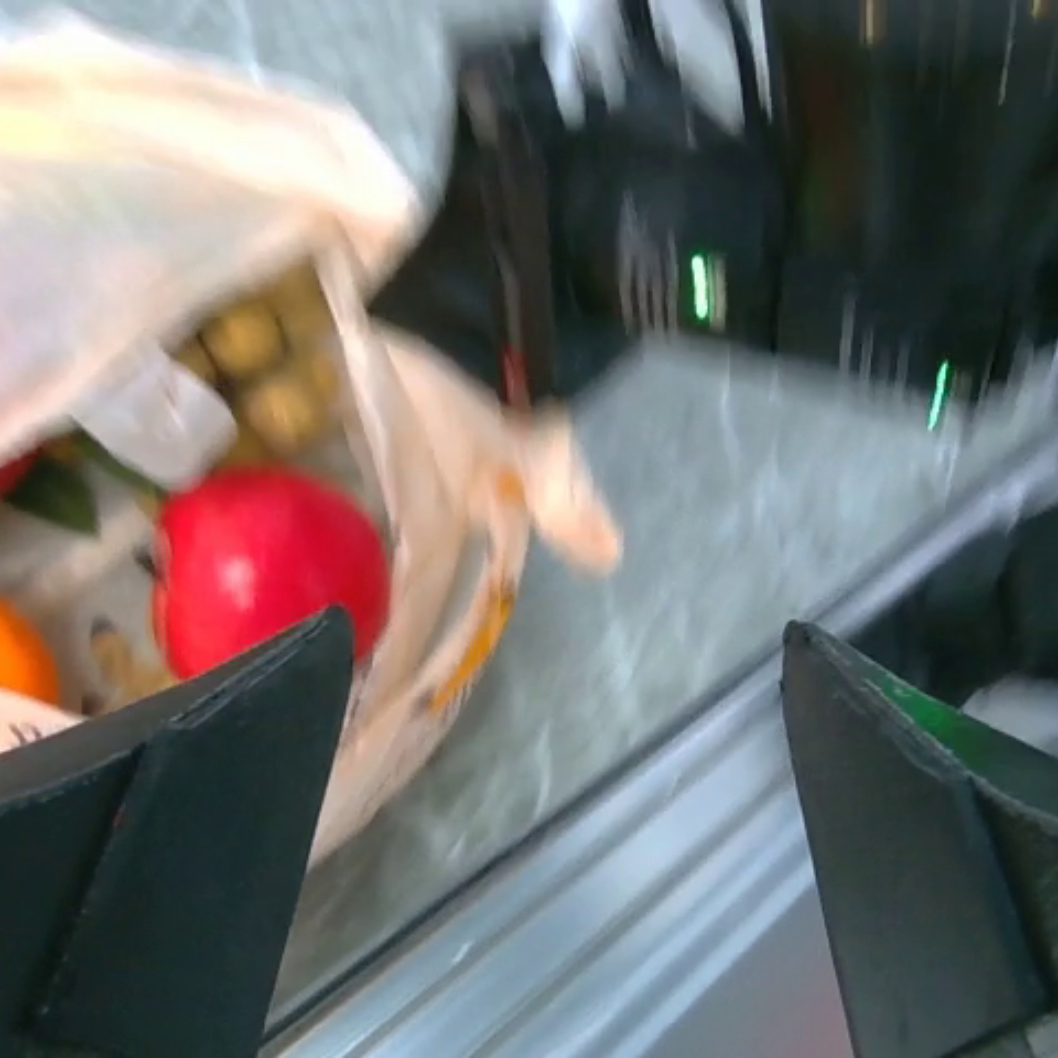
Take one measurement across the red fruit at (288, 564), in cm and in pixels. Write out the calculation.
Real size ≈ 7.1 cm
Endpoints: (156, 578), (384, 555)
Size in pixels = √((384 − 156)² + (578 − 555)²) = 229 px
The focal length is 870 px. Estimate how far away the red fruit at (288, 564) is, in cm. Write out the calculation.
Distance = focal length × real size ÷ size in pixels = 870 × 7.1 ÷ 229 = 27.0 cm
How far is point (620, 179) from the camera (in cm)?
20.1
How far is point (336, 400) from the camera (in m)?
0.302
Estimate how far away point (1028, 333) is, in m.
0.175
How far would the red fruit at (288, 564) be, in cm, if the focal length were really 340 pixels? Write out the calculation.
Distance = focal length × real size ÷ size in pixels = 340 × 7.1 ÷ 229 = 10.5 cm
